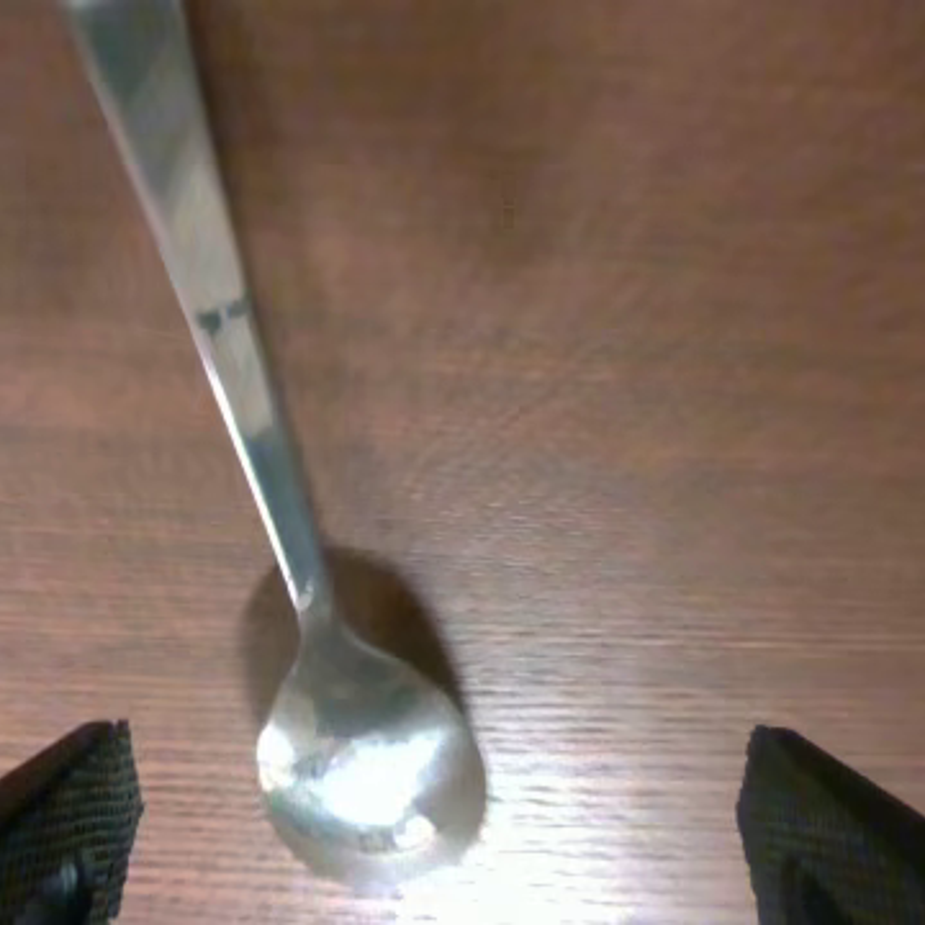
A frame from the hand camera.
**Question:** To start with the rightmost of the two items in the image, which should the arm pick up, the slim metal handle @ (165, 176) or the spoon @ (366, 748)?
**Answer:** the spoon

**Question:** If you covered the half of the photo that doesn't show the slim metal handle @ (165, 176), which half would stay visible, left or right?
**Answer:** left

